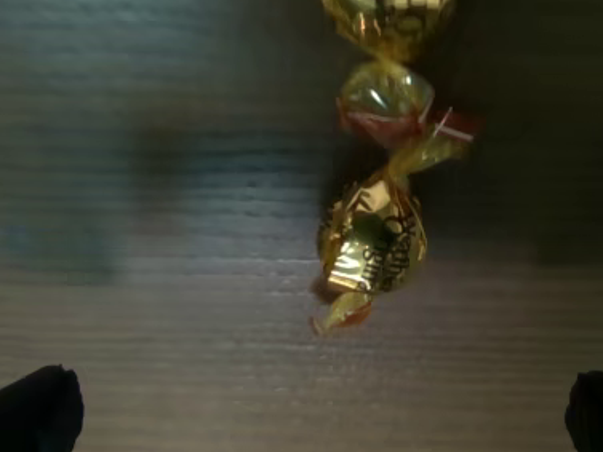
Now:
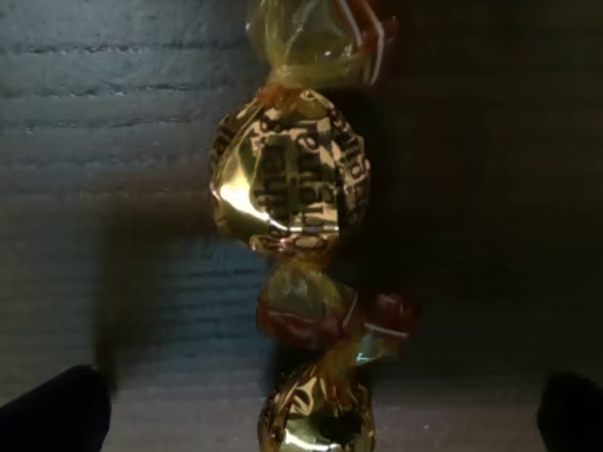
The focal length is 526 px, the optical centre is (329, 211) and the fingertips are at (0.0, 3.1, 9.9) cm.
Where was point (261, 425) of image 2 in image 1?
[321, 233]
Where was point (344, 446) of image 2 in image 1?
[402, 244]
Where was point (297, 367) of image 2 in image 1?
[361, 177]
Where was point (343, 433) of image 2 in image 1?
[400, 233]
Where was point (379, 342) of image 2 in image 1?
[446, 145]
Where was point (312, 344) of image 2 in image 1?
[385, 143]
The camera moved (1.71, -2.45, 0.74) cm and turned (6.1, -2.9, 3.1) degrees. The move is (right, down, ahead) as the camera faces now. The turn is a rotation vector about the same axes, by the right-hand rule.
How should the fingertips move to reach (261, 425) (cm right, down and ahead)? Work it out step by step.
Match in image 1: (321, 233)
Lens distortion: small
Corrected for the turn = (321, 233) rotated by (-6.1, 2.9, -3.1) degrees = (350, 289)
Disparity in y = 289 − 425 = -136 px
Pixels from centre = 289 − 211 = 78 px
Depth = (focal length × move down − pixels from centre × move ahead) / disparity = (526 × (-2.45) − 78 × 0.74) / (-136) = (-1288.7 − 57.72) / (-136) = -1346.42 / (-136) = 9.9 cm
Right of the camera = (x − centre x) × depth / focal length = (261 − 329) × 9.9 / 526 = -1.3 cm
Down from the camera = (y − centre y) × depth / focal length = (425 − 211) × 9.9 / 526 = 4.0 cm
Offset = (right, down, depth) − fingertips = (-1.3, 4.0, 9.9) − (0.0, 3.1, 9.9) = (-1.3, 0.9, 0.0) cm
Between the fingers? yes
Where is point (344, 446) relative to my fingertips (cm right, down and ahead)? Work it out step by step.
Match in image 1: (402, 244)
Lens distortion: small
Corrected for the turn = (402, 244) rotated by (-6.1, 2.9, -3.1) degrees = (434, 296)
Disparity in y = 296 − 446 = -150 px
Pixels from centre = 296 − 211 = 85 px
Depth = (focal length × move down − pixels from centre × move ahead) / disparity = (526 × (-2.45) − 85 × 0.74) / (-150) = (-1288.7 − 62.9) / (-150) = -1351.6 / (-150) = 9.0 cm
Right of the camera = (x − centre x) × depth / focal length = (344 − 329) × 9.0 / 526 = 0.3 cm
Down from the camera = (y − centre y) × depth / focal length = (446 − 211) × 9.0 / 526 = 4.0 cm
Offset = (right, down, depth) − fingertips = (0.3, 4.0, 9.0) − (0.0, 3.1, 9.9) = (0.3, 0.9, -0.9) cm
Between the fingers? yes
